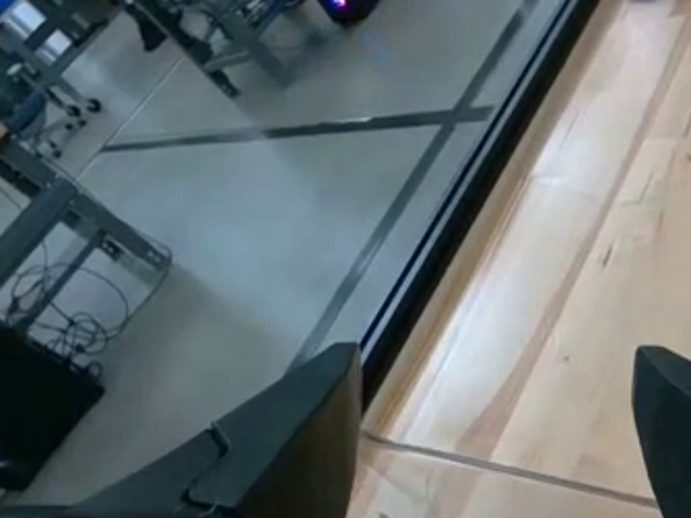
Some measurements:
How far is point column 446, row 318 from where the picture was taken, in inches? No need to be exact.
16

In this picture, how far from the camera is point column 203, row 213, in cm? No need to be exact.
330

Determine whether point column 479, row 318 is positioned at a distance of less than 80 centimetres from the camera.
Yes.

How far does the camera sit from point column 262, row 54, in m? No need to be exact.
3.50

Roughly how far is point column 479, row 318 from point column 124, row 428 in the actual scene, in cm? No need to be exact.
238

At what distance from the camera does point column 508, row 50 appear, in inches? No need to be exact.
94

